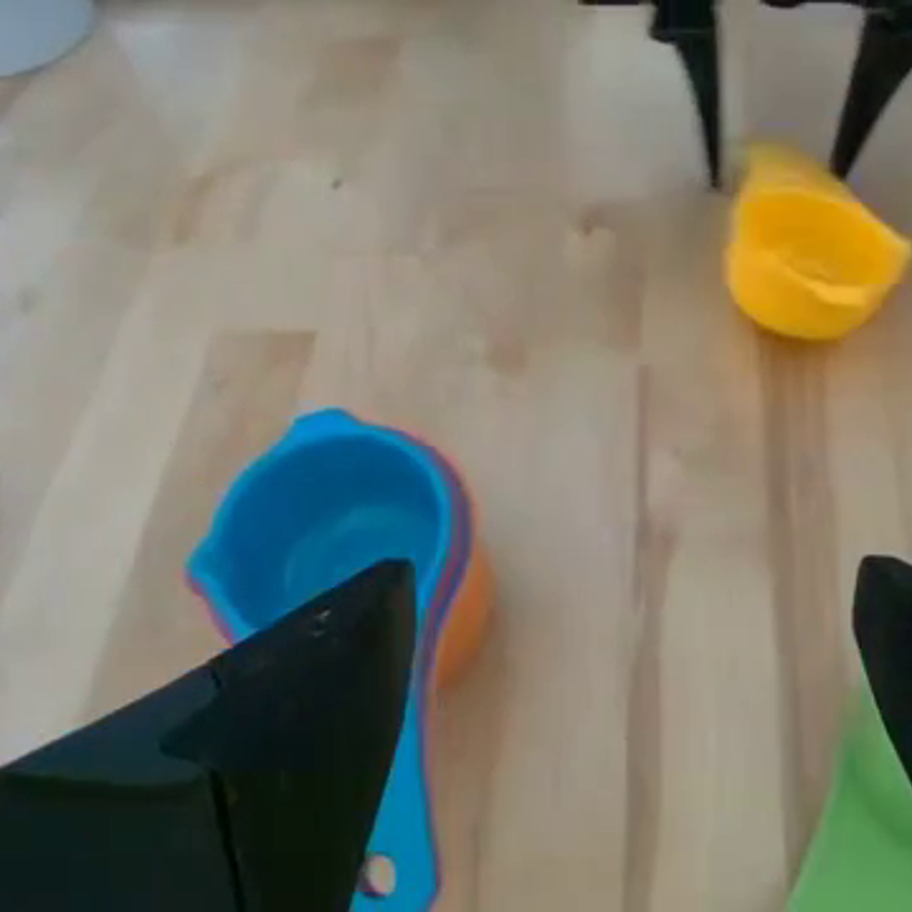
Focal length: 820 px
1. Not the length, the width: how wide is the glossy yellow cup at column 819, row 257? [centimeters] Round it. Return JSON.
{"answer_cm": 7}
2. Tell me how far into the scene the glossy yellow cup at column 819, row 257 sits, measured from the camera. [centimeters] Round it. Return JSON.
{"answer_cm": 33}
